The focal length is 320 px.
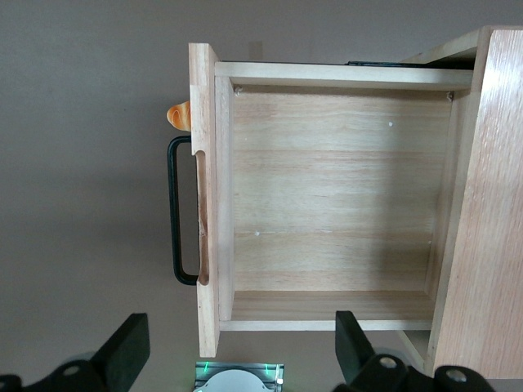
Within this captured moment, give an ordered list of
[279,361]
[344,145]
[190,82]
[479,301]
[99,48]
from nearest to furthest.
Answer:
1. [190,82]
2. [479,301]
3. [344,145]
4. [99,48]
5. [279,361]

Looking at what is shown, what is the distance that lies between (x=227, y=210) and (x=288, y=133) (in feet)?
0.388

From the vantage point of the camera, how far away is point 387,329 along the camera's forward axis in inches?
14.42

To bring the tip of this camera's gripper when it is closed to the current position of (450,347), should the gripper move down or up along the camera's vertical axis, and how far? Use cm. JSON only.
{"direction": "down", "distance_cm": 9.4}

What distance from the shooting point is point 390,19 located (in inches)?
21.27

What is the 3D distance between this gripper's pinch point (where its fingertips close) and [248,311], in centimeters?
22.5

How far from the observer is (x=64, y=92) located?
0.552m

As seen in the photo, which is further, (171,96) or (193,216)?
(193,216)

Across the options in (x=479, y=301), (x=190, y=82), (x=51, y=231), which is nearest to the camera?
(x=190, y=82)

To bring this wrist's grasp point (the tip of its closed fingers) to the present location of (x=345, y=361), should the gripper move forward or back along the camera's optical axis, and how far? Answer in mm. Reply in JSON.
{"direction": "back", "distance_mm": 36}

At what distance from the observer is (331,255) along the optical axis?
414 mm

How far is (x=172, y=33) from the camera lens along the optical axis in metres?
0.535

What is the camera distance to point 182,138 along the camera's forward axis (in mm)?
317

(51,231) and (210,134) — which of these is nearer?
(210,134)

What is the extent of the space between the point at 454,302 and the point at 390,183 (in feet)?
0.497

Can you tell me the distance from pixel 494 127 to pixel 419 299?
9.47 inches

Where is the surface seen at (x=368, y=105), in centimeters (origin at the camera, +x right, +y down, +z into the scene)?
(12.2, -11.1, 36.7)

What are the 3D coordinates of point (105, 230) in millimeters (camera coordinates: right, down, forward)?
(-310, 58, 617)

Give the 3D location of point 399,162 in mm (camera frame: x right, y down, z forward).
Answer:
(165, -46, 385)

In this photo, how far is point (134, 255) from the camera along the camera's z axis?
631mm

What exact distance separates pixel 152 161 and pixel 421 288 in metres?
0.490

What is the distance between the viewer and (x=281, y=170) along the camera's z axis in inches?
15.09

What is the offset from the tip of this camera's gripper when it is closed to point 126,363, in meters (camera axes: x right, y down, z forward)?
(-0.042, 0.011, -0.041)

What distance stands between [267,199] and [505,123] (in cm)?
24.4

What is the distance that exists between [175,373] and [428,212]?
24.82 inches

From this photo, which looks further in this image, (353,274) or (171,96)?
(171,96)

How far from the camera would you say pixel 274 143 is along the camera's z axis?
0.375m
